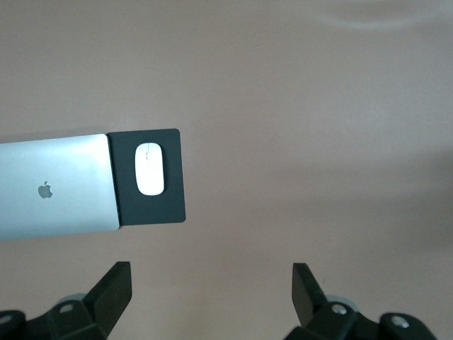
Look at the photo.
The distance from the camera to the white mouse is 59 cm.
Width-wise, the white mouse comes in at 6 cm.
Based on the photo, the length of the white mouse is estimated at 11 cm.
Seen from the camera, the laptop lies at a depth of 59 cm.
Measured point to point, the laptop located at (57, 191) and the white mouse located at (148, 152) are 22 cm apart.
